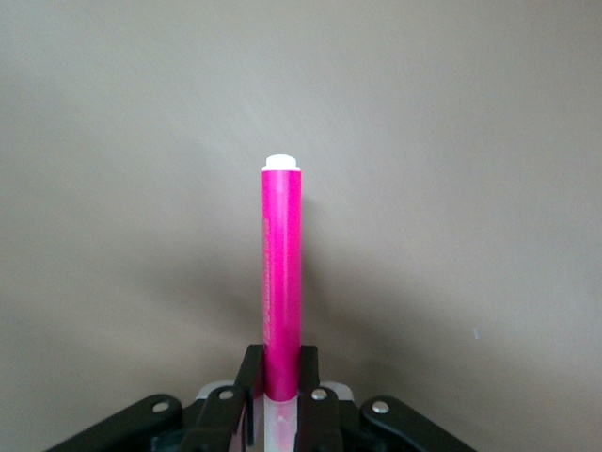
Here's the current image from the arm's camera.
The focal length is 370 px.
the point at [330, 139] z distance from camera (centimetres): 18.6
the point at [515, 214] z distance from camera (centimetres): 18.8
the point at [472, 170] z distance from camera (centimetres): 18.6
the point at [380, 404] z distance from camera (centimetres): 11.0
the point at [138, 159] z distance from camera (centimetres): 18.9
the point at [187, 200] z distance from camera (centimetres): 19.0
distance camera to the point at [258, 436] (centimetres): 17.6
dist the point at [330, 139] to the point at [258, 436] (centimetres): 15.1
